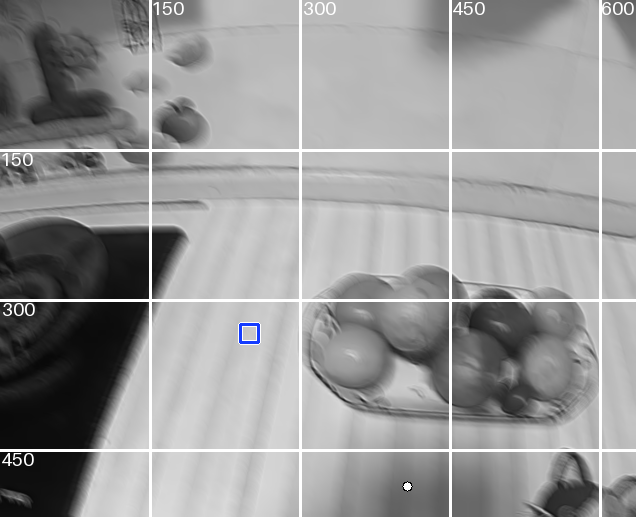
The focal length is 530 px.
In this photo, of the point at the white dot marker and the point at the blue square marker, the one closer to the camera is the point at the white dot marker.
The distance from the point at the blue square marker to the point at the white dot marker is 22 cm.
